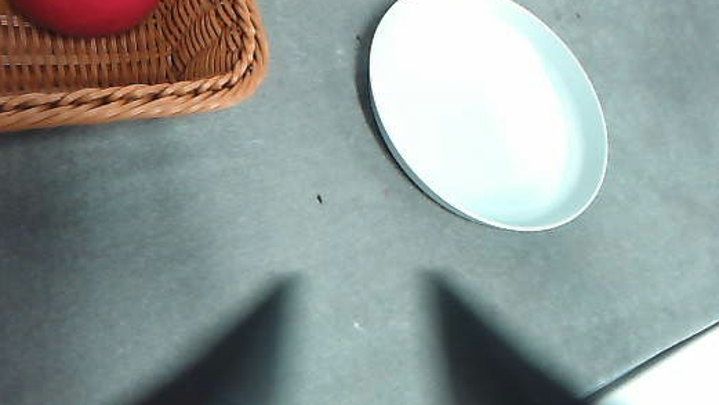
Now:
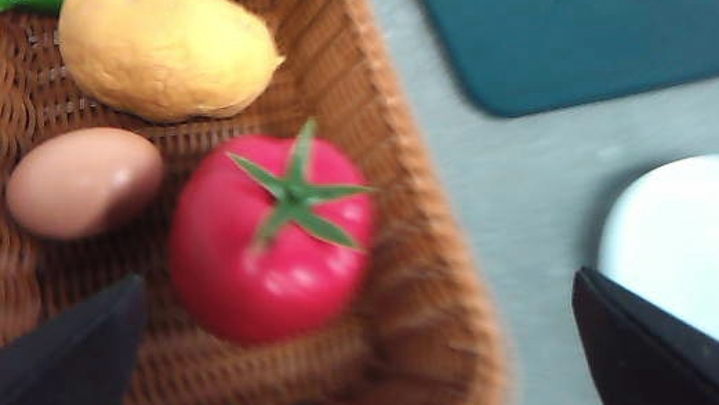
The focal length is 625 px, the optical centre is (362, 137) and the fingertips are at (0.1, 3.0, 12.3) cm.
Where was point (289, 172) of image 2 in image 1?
out of view
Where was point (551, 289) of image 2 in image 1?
[334, 63]
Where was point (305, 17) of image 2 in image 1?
out of view
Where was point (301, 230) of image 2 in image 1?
out of view
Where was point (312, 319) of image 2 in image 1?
[115, 3]
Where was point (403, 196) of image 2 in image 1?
out of view
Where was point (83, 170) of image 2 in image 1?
out of view
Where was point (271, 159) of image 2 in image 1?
out of view
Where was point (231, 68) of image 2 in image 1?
out of view
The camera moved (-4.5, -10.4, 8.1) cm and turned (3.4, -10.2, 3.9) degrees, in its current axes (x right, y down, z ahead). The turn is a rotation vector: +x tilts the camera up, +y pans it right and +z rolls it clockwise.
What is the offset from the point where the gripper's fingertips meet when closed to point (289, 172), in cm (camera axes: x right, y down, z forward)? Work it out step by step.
Same point in image 1: out of view, so can't triangulate
Depth ≈ 23.6 cm
Right of the camera = (x - centre x) * depth / focal length = (289 - 362) * 23.6 / 625 = -2.8 cm
Down from the camera = (y - centre y) * depth / focal length = (172 - 137) * 23.6 / 625 = 1.3 cm
From the fingertips = (right, down, depth) - fingertips = (-2.8, 1.3, 23.6) - (0.1, 3.0, 12.3) = (-2.9, -1.7, 11.3) cm
Between the fingers? no
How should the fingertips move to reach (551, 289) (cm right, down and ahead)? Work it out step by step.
Same point in image 1: (334, 63)
Lens distortion: small
Without the rotation = (334, 63) rotated by (-3.4, 10.2, -3.9) degrees = (442, 98)
Parallax in y = 98 - 289 = -191 px
Pixels from centre = 98 - 137 = -39 px
Depth = (focal length * move down - pixels from centre * move ahead) / parallax = (625 * (-10.4) - (-39) * 8.1) / (-191) = (-6500 - (-315.9)) / (-191) = -6184.1 / (-191) = 32.4 cm
Right of the camera = (x - centre x) * depth / focal length = (551 - 362) * 32.4 / 625 = 9.8 cm
Down from the camera = (y - centre y) * depth / focal length = (289 - 137) * 32.4 / 625 = 7.9 cm
From the fingertips = (right, down, depth) - fingertips = (9.8, 7.9, 32.4) - (0.1, 3.0, 12.3) = (9.7, 4.9, 20.1) cm
Between the fingers? no
